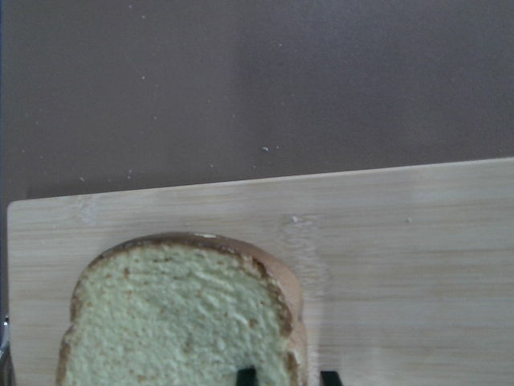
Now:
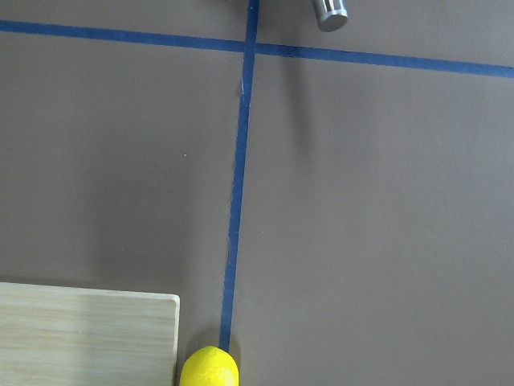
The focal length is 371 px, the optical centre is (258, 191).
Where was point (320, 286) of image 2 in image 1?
out of view
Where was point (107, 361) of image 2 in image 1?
out of view
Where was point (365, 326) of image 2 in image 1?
out of view
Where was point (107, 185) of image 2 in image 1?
out of view
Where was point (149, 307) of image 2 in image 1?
out of view
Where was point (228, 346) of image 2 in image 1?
out of view
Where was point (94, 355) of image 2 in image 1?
out of view
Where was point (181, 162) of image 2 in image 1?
out of view
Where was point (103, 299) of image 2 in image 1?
out of view
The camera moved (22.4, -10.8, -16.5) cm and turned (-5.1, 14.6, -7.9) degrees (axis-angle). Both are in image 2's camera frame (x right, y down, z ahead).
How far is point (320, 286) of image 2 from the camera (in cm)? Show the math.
Same point in image 1: out of view, so can't triangulate
Depth by eye ≈ 35.6 cm
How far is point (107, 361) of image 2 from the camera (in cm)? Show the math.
Same point in image 1: out of view, so can't triangulate
Depth by eye ≈ 33.9 cm
